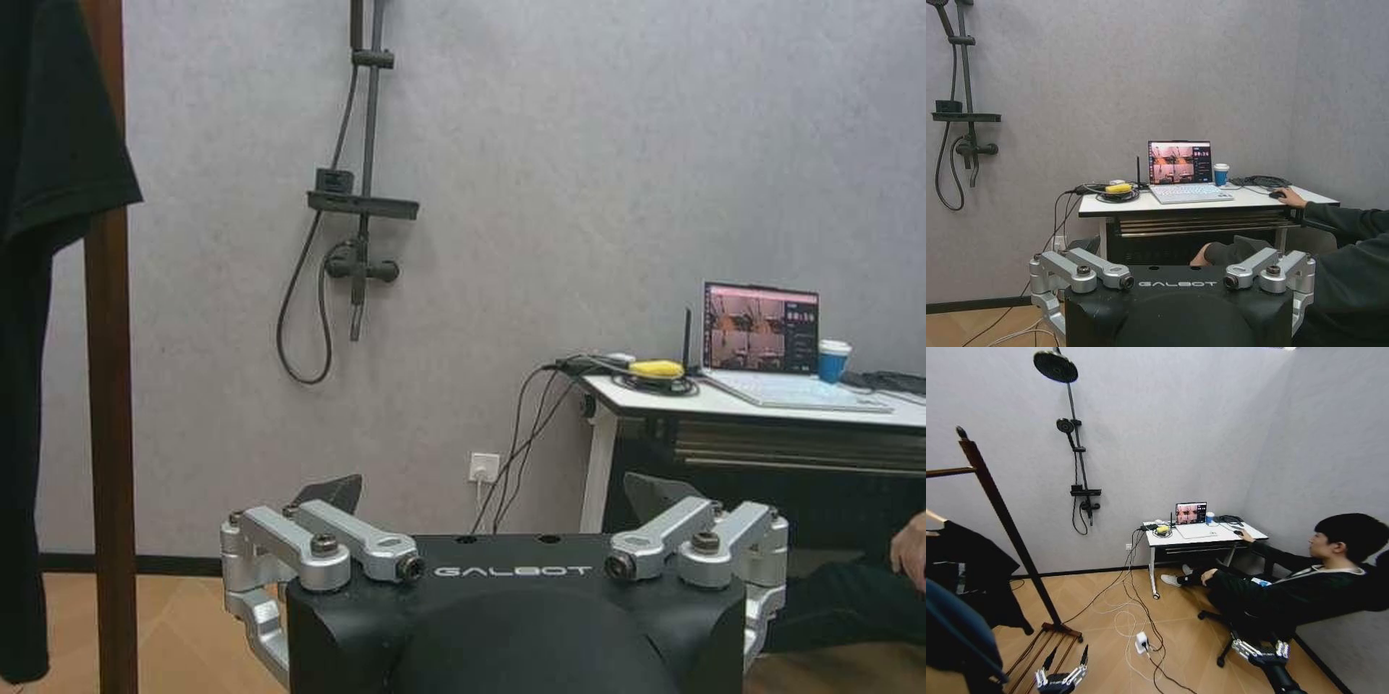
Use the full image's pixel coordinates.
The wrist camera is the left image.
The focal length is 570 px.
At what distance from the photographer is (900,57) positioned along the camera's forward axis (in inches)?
62.46

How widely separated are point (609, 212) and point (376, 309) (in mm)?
706

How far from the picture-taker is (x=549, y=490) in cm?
170.8

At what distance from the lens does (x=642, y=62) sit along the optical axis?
1.528m

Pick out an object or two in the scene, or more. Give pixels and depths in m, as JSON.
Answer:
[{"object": "post", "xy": [108, 433], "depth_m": 0.780}]

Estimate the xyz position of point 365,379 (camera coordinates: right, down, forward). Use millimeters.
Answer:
(-283, 71, 1616)

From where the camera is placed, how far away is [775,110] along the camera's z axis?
5.193 ft

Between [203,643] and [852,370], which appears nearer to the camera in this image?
[203,643]

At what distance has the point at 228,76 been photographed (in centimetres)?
144.9

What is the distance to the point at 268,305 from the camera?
5.107 feet

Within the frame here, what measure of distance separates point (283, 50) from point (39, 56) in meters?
1.159

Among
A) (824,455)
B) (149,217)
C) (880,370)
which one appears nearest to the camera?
(824,455)

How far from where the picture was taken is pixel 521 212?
5.161 ft

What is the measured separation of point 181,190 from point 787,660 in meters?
2.040

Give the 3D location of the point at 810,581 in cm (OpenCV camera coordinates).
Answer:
(71.4, 47.0, 116.7)

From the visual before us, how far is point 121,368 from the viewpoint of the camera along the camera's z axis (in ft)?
2.553

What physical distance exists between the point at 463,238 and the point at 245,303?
0.619 m
